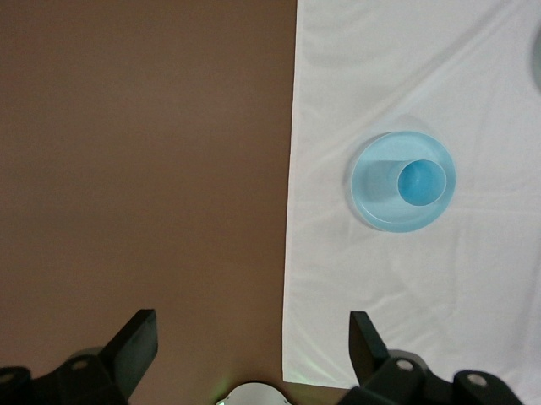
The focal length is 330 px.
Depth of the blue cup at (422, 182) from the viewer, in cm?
The depth is 57.1 cm.
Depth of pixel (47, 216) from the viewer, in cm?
The depth is 65.8 cm.
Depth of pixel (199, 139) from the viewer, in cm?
The depth is 60.7 cm.
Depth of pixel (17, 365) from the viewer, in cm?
The depth is 74.4 cm.
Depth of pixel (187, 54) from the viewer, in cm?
The depth is 57.5 cm.
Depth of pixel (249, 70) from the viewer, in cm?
The depth is 57.5 cm.
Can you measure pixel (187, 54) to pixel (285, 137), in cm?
Looks like 22.7 cm.
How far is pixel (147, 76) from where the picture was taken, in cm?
Roughly 58.7 cm.
